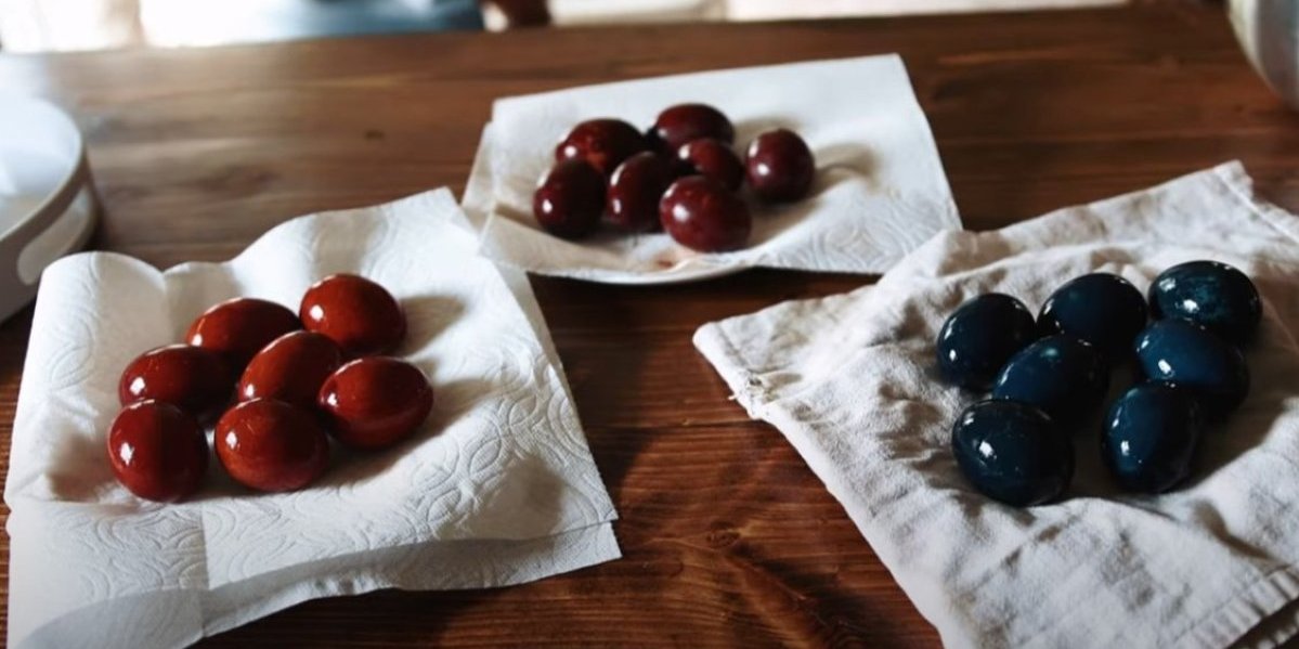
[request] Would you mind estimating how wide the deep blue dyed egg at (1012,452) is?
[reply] 4.5 centimeters
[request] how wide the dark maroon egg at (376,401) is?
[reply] 4.3 centimeters
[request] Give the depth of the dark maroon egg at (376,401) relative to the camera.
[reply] 96.7 centimeters
